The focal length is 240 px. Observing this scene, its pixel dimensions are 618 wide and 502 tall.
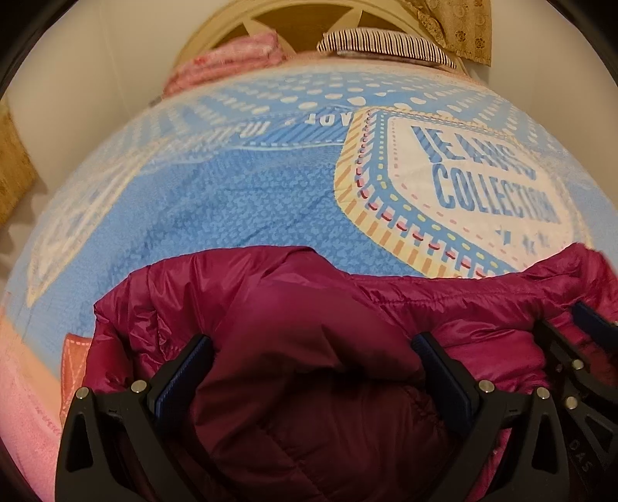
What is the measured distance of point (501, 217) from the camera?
0.145 meters

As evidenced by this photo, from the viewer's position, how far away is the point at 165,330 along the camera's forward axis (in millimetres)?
94

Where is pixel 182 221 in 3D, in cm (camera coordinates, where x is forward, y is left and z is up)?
(16.4, 10.0, 3.5)

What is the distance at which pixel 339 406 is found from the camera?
0.222 ft

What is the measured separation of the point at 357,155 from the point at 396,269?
0.123 m

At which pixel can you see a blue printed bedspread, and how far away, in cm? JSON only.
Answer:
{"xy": [231, 185], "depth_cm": 18.3}

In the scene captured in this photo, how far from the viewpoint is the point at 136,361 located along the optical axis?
0.302 ft

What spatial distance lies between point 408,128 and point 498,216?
0.153 metres

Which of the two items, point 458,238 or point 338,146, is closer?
point 458,238

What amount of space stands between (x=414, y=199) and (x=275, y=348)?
146 millimetres

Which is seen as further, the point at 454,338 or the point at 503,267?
the point at 503,267

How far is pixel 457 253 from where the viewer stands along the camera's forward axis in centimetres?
13.1

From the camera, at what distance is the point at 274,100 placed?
1.100ft

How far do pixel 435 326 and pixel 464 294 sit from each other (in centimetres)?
2.0

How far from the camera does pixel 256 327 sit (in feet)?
0.222

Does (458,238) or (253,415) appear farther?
(458,238)

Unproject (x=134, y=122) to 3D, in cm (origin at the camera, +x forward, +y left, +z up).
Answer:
(54.9, 63.0, 50.8)

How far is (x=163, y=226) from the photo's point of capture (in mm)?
163
